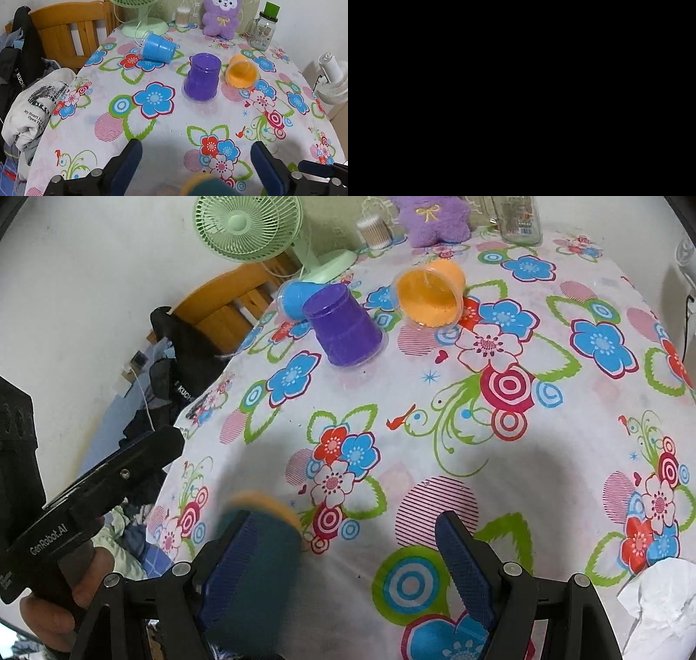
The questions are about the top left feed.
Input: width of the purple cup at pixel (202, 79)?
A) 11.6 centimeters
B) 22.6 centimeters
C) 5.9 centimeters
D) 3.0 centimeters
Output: C) 5.9 centimeters
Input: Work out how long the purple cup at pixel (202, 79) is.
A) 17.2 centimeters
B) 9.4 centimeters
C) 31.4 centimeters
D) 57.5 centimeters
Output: B) 9.4 centimeters
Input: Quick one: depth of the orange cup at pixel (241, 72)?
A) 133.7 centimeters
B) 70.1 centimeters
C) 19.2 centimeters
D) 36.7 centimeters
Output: D) 36.7 centimeters
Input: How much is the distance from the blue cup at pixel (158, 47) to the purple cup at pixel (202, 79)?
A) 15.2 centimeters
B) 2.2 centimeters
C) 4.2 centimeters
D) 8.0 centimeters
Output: A) 15.2 centimeters
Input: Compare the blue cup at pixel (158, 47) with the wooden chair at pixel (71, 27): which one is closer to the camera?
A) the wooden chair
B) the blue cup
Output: B) the blue cup
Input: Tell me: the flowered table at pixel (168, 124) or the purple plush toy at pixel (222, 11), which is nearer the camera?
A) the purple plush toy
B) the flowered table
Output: B) the flowered table
